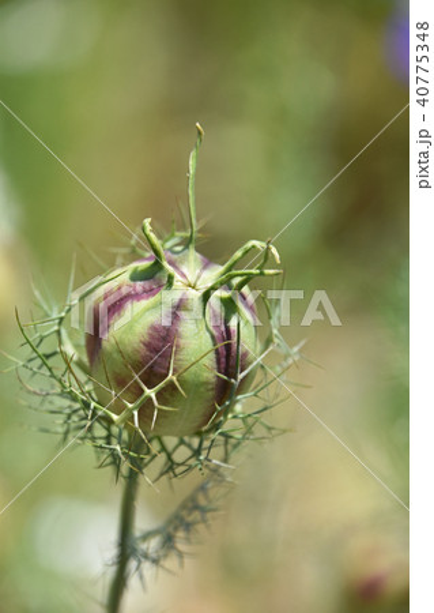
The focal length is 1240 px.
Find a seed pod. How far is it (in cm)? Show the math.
Position in the image: (176, 334)
Opposite edges: (146, 432), (197, 124)
Size in pixels = √((197 - 146)² + (432 - 124)²) = 312 px
Actual size ≈ 4.5 cm
Depth = focal length × actual size / size in pixels = 1240 × 4.5 / 312 = 17.9 cm
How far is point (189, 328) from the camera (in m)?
0.177
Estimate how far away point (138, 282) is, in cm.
18.0
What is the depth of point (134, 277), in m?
0.182
